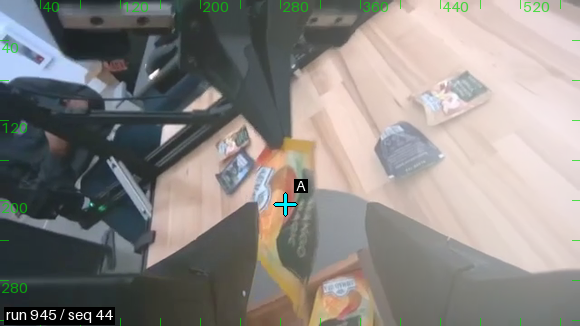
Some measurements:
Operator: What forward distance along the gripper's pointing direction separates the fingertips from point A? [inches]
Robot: 0.7 inches
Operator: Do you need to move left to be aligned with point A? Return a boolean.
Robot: true
